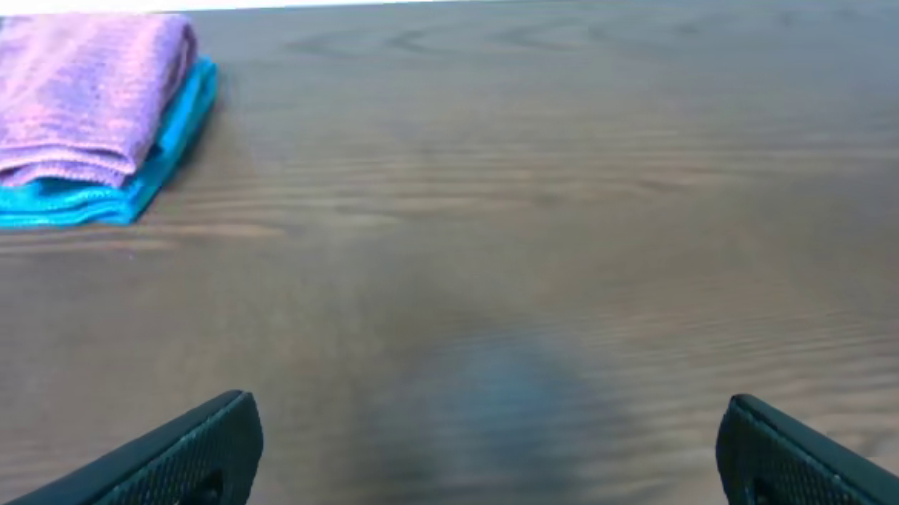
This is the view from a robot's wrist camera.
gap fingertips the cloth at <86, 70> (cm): 35
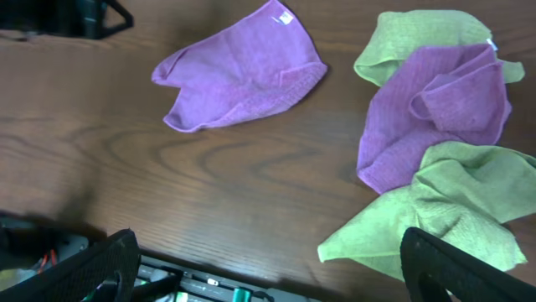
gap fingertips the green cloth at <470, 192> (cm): 34
